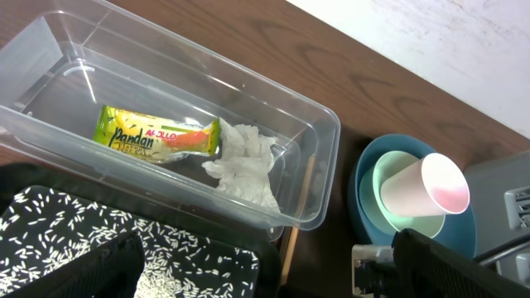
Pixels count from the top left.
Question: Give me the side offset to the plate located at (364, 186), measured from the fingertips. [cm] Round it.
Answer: 13 right

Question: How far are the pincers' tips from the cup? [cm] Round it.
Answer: 28

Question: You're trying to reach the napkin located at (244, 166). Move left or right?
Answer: left

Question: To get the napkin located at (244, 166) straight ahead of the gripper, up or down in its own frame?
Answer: down

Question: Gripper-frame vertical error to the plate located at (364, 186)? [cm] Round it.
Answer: 12 down

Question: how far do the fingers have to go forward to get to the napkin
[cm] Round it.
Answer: 18

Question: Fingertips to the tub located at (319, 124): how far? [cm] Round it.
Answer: 22

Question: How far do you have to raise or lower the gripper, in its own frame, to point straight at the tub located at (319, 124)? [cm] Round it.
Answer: 4 down

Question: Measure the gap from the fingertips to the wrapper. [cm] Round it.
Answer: 25

